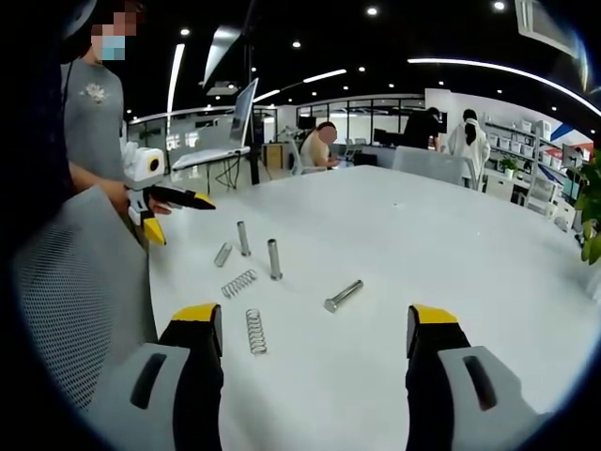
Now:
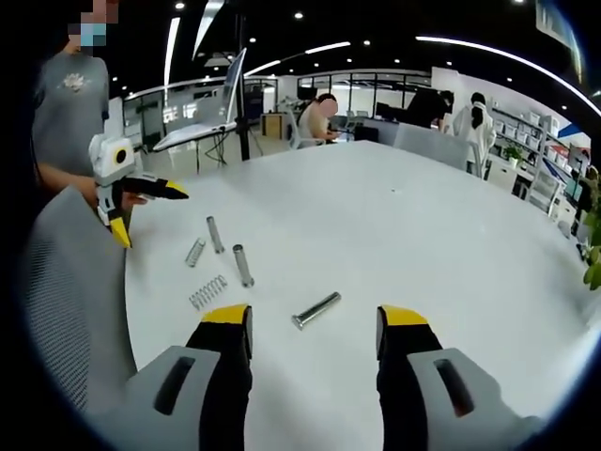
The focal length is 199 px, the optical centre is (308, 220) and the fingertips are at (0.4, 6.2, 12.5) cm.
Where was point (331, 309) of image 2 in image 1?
[356, 294]
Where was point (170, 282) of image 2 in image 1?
[199, 278]
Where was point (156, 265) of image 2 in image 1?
[182, 266]
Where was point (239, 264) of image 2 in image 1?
[272, 257]
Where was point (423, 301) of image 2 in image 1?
[438, 292]
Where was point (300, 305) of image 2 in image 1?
[329, 292]
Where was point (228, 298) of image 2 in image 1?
[257, 289]
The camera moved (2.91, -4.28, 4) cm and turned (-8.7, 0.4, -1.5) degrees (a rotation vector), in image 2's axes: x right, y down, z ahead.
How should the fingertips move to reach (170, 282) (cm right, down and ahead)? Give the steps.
Match in image 1: (199, 278)
Lens distortion: too large to triangulate
Estimated depth ≈ 21.7 cm
Right of the camera ≈ -19.1 cm
Down from the camera ≈ 8.6 cm
From the fingertips = (right, down, depth) - fingertips = (-19.1, 8.6, 21.7) - (0.4, 6.2, 12.5) = (-19.5, 2.4, 9.2) cm
Would the fingertips close on that exact spot? no
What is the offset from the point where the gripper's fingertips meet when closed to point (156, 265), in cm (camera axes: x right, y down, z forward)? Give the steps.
Match in image 1: (182, 266)
Lens distortion: too large to triangulate
Estimated depth ≈ 23.9 cm
Right of the camera ≈ -23.9 cm
Down from the camera ≈ 7.1 cm
From the fingertips = (right, down, depth) - fingertips = (-23.9, 7.1, 23.9) - (0.4, 6.2, 12.5) = (-24.3, 0.9, 11.4) cm
Would the fingertips close on that exact spot? no
